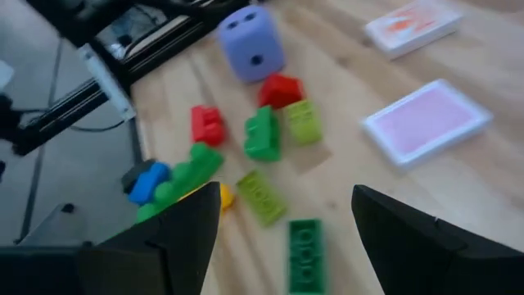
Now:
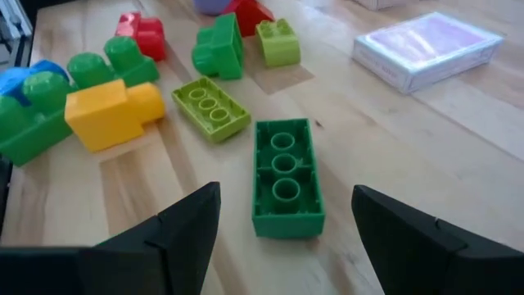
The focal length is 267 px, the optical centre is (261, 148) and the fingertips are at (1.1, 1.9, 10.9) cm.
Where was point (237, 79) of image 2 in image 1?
[277, 161]
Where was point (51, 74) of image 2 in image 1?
[166, 186]
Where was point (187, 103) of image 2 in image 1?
[245, 193]
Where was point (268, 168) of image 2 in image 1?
[297, 256]
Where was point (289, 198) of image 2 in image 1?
[309, 280]
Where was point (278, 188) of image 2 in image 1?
[303, 272]
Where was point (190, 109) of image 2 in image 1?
[248, 198]
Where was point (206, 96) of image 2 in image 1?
[257, 187]
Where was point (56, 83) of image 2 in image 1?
[171, 191]
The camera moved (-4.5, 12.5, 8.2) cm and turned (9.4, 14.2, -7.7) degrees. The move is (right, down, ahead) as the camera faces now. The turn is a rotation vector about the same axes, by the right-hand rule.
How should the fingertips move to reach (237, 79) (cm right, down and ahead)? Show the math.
Same point in image 1: (277, 161)
Lens distortion: small
Without the rotation = (277, 161) rotated by (-9.4, -14.2, 7.7) degrees = (205, 204)
Disparity in y = 204 - 79 = 125 px
Pixels from centre = 204 - 148 = 56 px
Depth = (focal length * move down - pixels from centre * move ahead) / disparity = (267 * 12.5 - 56 * 8.2) / 125 = (3337.5 - 459.2) / 125 = 2878.3 / 125 = 23.0 cm
Right of the camera = (x - centre x) * depth / focal length = (237 - 261) * 23.0 / 267 = -2.1 cm
Down from the camera = (y - centre y) * depth / focal length = (79 - 148) * 23.0 / 267 = -5.9 cm
From the fingertips = (right, down, depth) - fingertips = (-2.1, -5.9, 23.0) - (1.1, 1.9, 10.9) = (-3.2, -7.8, 12.1) cm
Between the fingers? no
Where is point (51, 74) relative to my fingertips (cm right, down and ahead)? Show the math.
Same point in image 1: (166, 186)
Lens distortion: small
Without the rotation = (166, 186) rotated by (-9.4, -14.2, 7.7) degrees = (68, 220)
Disparity in y = 220 - 74 = 146 px
Pixels from centre = 220 - 148 = 72 px
Depth = (focal length * move down - pixels from centre * move ahead) / disparity = (267 * 12.5 - 72 * 8.2) / 146 = (3337.5 - 590.4) / 146 = 2747.1 / 146 = 18.8 cm
Right of the camera: about -15.0 cm
Down from the camera: about -5.3 cm
From the fingertips = (right, down, depth) - fingertips = (-15.0, -5.3, 18.8) - (1.1, 1.9, 10.9) = (-16.1, -7.2, 7.9) cm
Between the fingers? no
